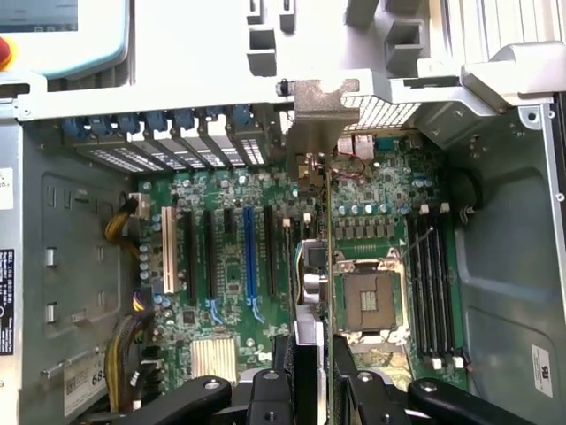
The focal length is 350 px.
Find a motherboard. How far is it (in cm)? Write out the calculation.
Position in the image: (221, 230)
Opposite edges: (140, 266), (455, 261)
Size in pixels = sqrt((455 - 140)**2 + (266 - 261)**2) = 315 px
Real size ~ 31.8 cm
Distance from the camera = focal length * real size / size in pixels = 350 * 31.8 / 315 = 35.3 cm
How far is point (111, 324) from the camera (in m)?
0.315
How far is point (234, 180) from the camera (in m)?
0.365
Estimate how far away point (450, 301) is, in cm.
34.3
